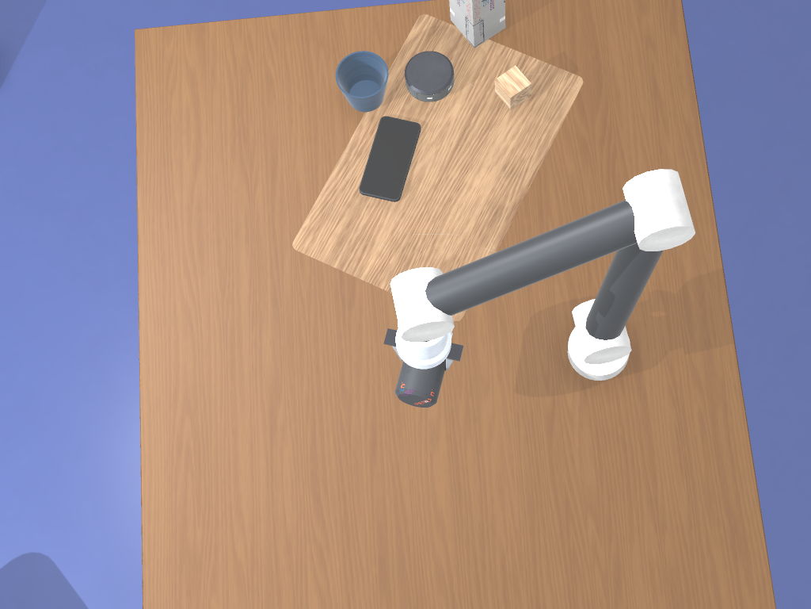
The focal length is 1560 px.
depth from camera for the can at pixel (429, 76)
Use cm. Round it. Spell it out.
two hundred sixty-eight centimetres
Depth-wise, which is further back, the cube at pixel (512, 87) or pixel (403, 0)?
pixel (403, 0)
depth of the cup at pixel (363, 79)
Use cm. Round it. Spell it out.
two hundred seventy-two centimetres
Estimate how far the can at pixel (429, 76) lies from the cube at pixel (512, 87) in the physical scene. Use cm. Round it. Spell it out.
fifteen centimetres
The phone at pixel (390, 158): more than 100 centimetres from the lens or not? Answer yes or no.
yes
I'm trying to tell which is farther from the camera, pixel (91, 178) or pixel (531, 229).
pixel (91, 178)
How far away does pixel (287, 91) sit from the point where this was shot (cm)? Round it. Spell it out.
two hundred seventy-three centimetres
